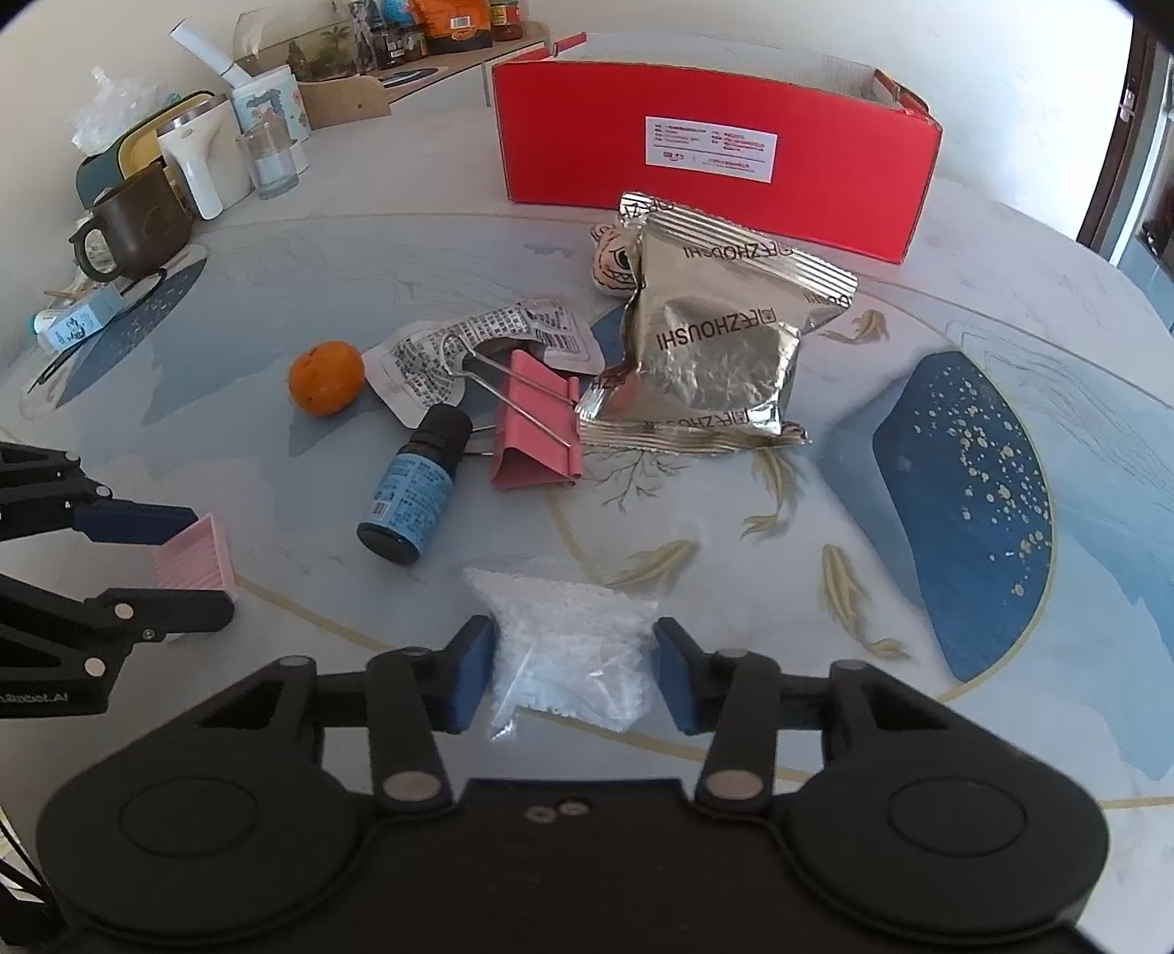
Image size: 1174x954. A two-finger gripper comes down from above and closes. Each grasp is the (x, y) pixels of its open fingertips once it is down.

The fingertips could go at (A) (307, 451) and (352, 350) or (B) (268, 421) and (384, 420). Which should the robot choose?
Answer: A

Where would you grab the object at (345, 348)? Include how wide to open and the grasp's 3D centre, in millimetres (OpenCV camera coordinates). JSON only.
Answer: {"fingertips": [[274, 407], [400, 368]], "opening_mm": 66, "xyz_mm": [-113, -53, 237]}

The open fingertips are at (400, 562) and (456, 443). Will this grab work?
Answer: No

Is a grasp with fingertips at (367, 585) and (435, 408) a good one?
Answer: Yes

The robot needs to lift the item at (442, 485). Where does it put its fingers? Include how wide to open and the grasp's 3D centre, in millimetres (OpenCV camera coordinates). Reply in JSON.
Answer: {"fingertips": [[376, 462], [501, 517]], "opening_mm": 61, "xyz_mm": [-53, -4, 201]}

